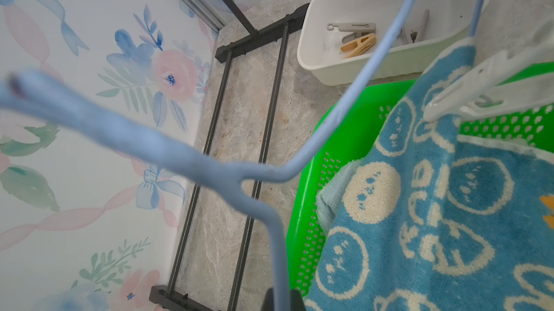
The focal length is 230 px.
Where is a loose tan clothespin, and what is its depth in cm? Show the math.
Position in the image: (357, 45)
Edges: (342, 52), (377, 40)
Size in the image = √((377 - 342)² + (52 - 40)²) = 37 px
True size ≈ 5.9 cm
Distance from the camera = focal length × true size / size in the image = 230 × 5.9 / 37 = 36.7 cm
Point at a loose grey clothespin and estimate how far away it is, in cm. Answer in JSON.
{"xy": [351, 26], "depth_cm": 37.7}
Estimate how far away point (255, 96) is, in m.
0.517
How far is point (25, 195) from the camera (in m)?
0.375
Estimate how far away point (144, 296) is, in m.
0.493
